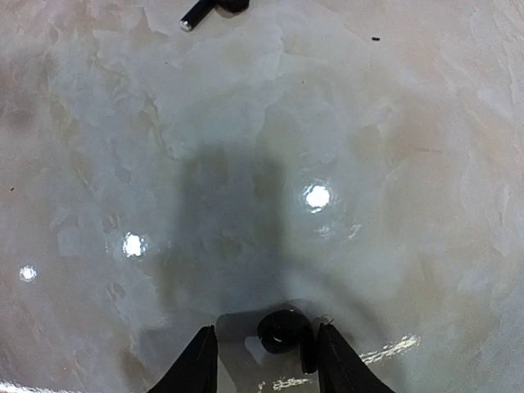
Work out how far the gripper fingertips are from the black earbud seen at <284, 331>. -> 0.009 metres
